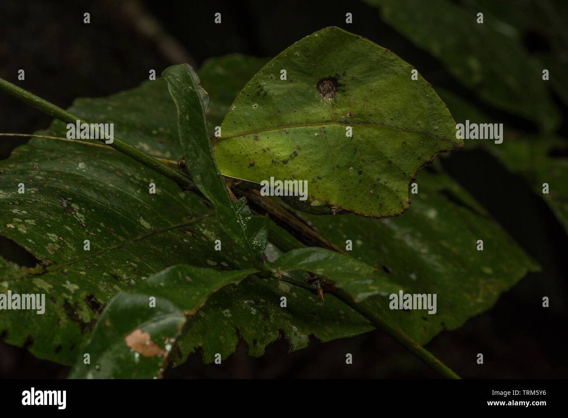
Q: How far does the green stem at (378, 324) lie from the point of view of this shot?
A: Depth: 14.2 centimeters.
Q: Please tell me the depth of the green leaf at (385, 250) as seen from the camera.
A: It's roughly 20.2 centimeters from the lens.
